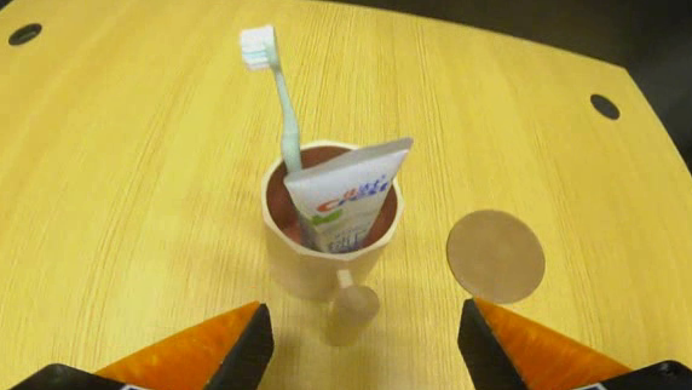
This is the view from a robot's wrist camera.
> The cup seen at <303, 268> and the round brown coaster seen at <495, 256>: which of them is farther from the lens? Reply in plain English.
Of the cup seen at <303, 268> and the round brown coaster seen at <495, 256>, the one farther from the camera is the round brown coaster.
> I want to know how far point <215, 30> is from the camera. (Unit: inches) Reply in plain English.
Point <215, 30> appears at a camera distance of 15.0 inches.
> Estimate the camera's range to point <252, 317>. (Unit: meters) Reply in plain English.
Measured from the camera, point <252, 317> is 0.138 meters away.
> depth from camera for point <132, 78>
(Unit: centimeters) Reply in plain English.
From the viewpoint of this photo, point <132, 78> is 32.6 centimeters away.
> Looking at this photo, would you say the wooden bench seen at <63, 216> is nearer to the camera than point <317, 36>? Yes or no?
Yes
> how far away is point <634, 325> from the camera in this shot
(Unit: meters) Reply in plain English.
Along the camera's viewing axis, point <634, 325> is 0.251 meters out.
